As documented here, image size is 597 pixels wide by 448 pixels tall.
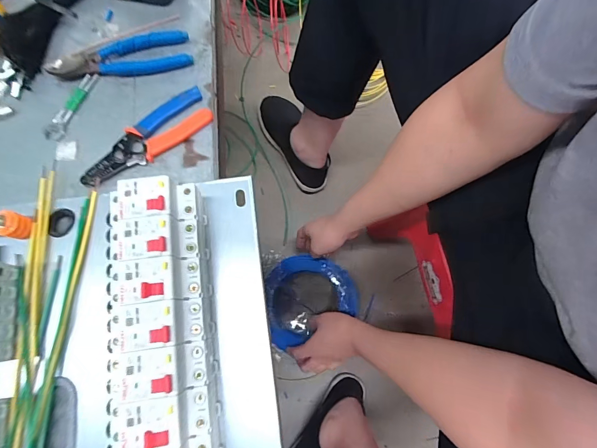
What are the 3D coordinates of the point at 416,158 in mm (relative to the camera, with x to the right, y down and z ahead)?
(138, -77, 400)

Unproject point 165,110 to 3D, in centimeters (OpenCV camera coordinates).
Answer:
(-15.6, -13.3, 40.0)

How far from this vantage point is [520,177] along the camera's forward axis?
377 millimetres

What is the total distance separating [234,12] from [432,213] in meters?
0.887

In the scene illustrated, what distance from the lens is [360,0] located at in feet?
1.521

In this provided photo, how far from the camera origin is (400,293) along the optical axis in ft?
2.638

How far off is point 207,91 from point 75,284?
0.260 meters

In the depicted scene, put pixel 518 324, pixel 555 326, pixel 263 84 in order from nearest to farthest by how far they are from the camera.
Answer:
1. pixel 555 326
2. pixel 518 324
3. pixel 263 84

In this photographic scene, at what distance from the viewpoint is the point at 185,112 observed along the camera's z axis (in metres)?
0.404

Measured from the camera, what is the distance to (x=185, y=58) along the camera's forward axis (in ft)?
1.370

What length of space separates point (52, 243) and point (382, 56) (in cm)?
50.2

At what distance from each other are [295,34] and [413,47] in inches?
26.91

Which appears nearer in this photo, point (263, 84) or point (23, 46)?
point (23, 46)

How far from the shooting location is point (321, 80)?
59.7 centimetres

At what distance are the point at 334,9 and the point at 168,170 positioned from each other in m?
0.328

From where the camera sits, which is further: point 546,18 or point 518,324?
point 518,324

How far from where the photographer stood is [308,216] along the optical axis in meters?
0.853

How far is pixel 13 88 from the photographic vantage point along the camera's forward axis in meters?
0.405

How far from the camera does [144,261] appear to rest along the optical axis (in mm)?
282

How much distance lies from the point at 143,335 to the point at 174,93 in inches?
11.41

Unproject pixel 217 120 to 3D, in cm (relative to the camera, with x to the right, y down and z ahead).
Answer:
(-9.7, -12.4, 41.0)

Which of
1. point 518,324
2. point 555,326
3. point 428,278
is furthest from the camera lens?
point 428,278

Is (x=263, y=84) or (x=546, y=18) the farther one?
(x=263, y=84)
